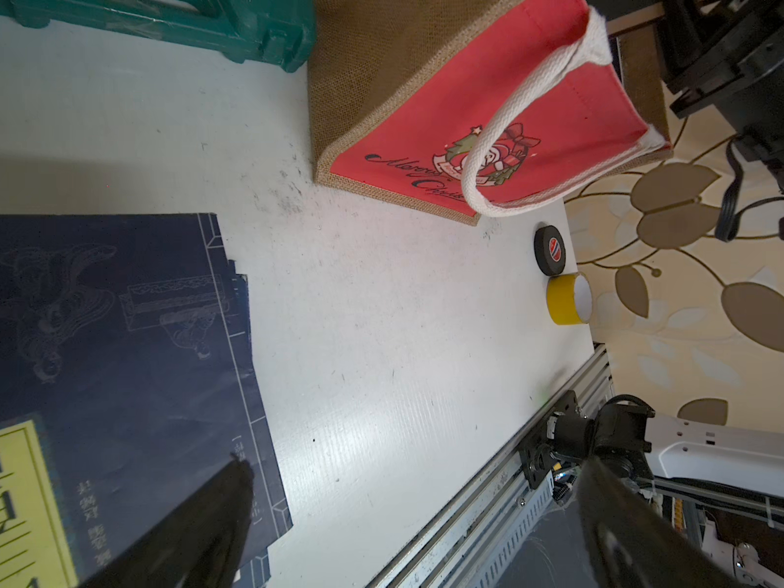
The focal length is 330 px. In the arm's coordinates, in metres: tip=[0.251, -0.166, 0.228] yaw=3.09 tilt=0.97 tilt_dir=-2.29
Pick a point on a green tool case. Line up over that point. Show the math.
Green tool case: pixel (252, 29)
Where the gripper would land: (261, 427)
Error right in the picture: about -0.028 m
Error up in the picture: about 0.269 m
Picture right, in the arm's axes = (cos(yaw), sin(yaw)) = (cos(3.09), sin(3.09)) = (-0.999, 0.052)
Picture up, in the arm's axes = (-sin(yaw), cos(yaw)) = (-0.052, -0.999)
Move = error right * picture right + error up * picture up = -0.028 * (-0.999, 0.052) + 0.269 * (-0.052, -0.999) = (0.014, -0.270) m
Target = tip + move = (0.251, -0.166) + (0.014, -0.270) = (0.265, -0.436) m
Distance to move = sqrt(0.014^2 + (-0.270)^2) = 0.270 m
Lined up already (within 0.02 m)? 0.270 >= 0.02, so no
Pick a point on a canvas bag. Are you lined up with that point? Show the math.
Canvas bag: pixel (448, 88)
Where the gripper would land: (261, 427)
Error right in the picture: about 0.072 m
Error up in the picture: about 0.205 m
Picture right, in the arm's axes = (cos(yaw), sin(yaw)) = (cos(3.09), sin(3.09)) = (-0.999, 0.052)
Picture up, in the arm's axes = (-sin(yaw), cos(yaw)) = (-0.052, -0.999)
Move = error right * picture right + error up * picture up = 0.072 * (-0.999, 0.052) + 0.205 * (-0.052, -0.999) = (-0.083, -0.201) m
Target = tip + move = (0.251, -0.166) + (-0.083, -0.201) = (0.168, -0.367) m
Distance to move = sqrt((-0.083)^2 + (-0.201)^2) = 0.217 m
Lined up (within 0.02 m)? 0.217 >= 0.02, so no
